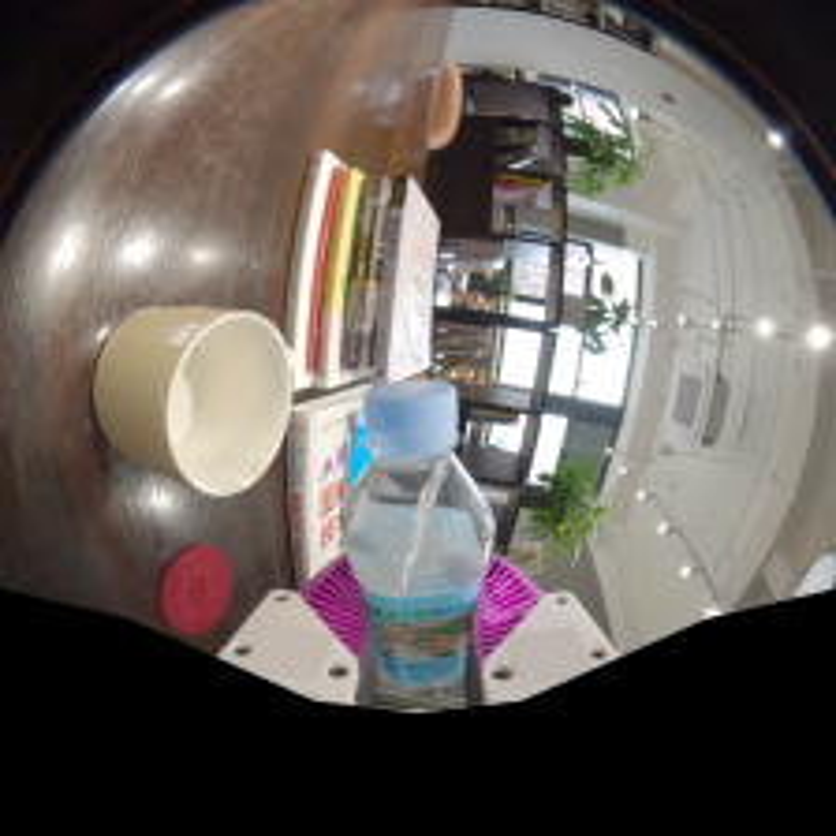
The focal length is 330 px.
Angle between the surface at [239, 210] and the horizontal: 0 deg
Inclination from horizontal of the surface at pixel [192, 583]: 1 deg
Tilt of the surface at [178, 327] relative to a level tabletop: 86 deg
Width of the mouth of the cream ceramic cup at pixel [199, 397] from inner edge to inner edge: 3.0 inches
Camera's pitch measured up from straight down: 78 deg
